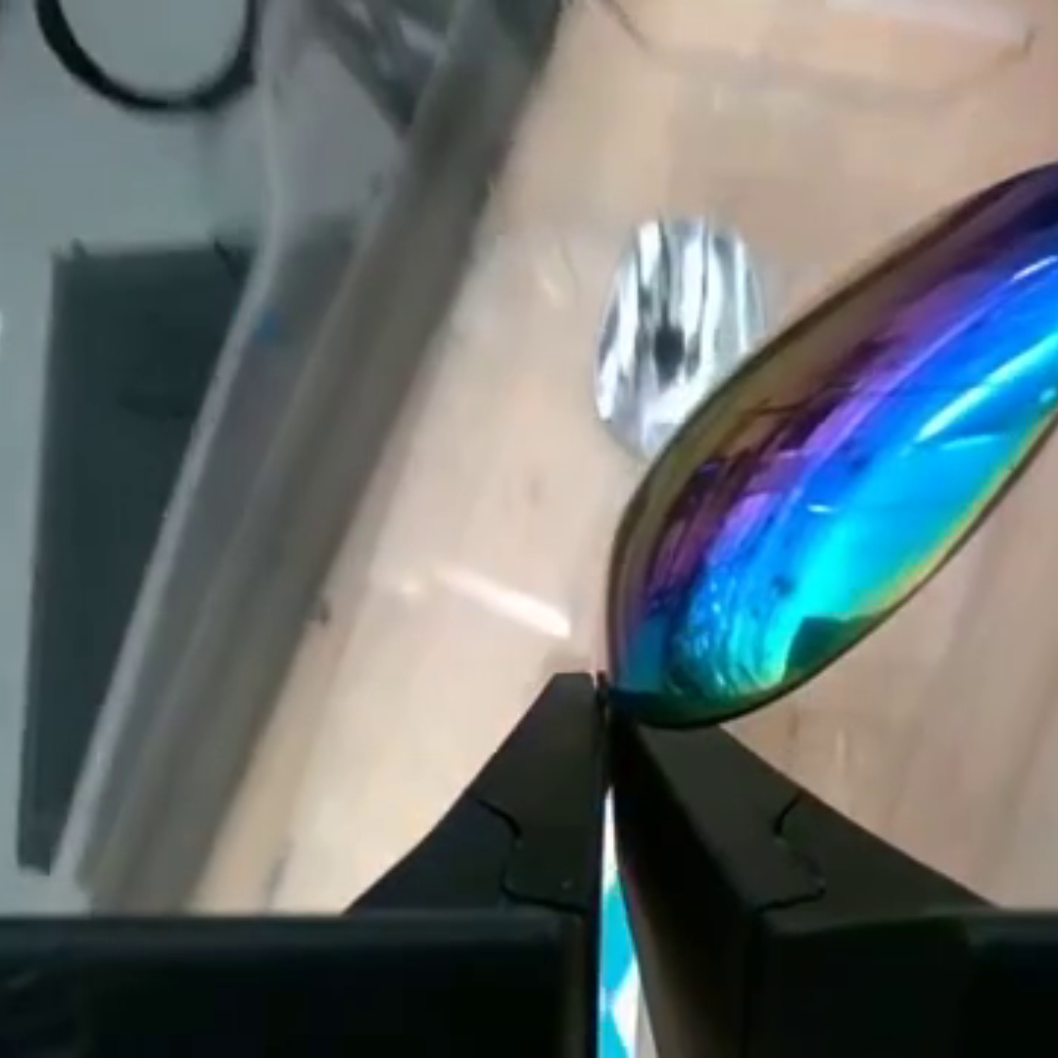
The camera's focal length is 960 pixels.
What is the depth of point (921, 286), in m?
0.08
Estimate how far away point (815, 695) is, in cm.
22.8
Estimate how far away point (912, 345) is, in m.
0.08
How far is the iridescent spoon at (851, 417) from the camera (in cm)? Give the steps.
Actual span ≈ 2.4 cm
Opposite edges: (773, 339), (968, 535)
Apparent span = sqrt((968 - 773)^2 + (535 - 339)^2) = 276 px
Distance from the camera = focal length * actual span / apparent span = 960 * 2.4 / 276 = 8.3 cm
